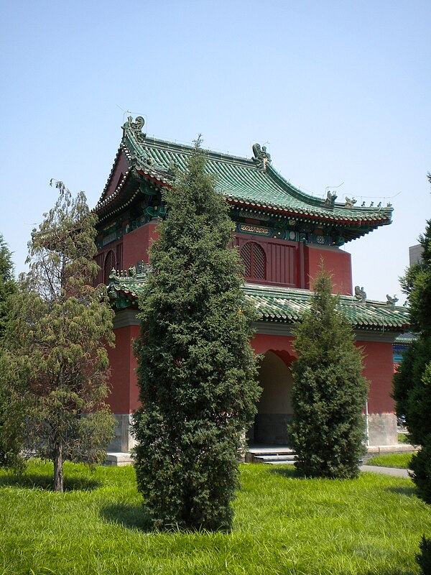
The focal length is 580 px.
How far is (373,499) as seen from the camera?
871 centimetres

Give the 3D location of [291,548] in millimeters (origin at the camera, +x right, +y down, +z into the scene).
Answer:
(739, 2541, 5684)

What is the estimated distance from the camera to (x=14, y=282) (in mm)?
12352

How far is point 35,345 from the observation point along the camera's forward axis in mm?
9312

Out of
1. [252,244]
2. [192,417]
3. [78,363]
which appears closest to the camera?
[192,417]

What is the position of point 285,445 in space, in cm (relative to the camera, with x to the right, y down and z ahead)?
(201, 455, 1672)

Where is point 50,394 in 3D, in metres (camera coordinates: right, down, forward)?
(-2.56, 1.66, 9.06)

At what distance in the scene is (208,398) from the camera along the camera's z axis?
645cm

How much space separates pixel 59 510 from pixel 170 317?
3036 millimetres

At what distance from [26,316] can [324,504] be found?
541cm

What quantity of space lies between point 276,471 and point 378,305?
7411mm

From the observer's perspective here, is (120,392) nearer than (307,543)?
No

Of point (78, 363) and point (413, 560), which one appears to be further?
point (78, 363)

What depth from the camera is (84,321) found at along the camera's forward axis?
9.34m

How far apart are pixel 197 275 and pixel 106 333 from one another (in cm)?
346

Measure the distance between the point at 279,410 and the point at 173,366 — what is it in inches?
441

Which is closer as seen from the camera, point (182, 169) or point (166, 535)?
point (166, 535)

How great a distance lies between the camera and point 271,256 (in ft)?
55.5

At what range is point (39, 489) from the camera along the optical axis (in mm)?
8969

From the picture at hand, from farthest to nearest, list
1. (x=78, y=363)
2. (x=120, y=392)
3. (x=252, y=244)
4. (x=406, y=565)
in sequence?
1. (x=252, y=244)
2. (x=120, y=392)
3. (x=78, y=363)
4. (x=406, y=565)

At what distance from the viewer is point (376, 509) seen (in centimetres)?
800

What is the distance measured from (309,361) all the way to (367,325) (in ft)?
15.3

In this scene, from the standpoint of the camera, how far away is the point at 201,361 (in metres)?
6.51
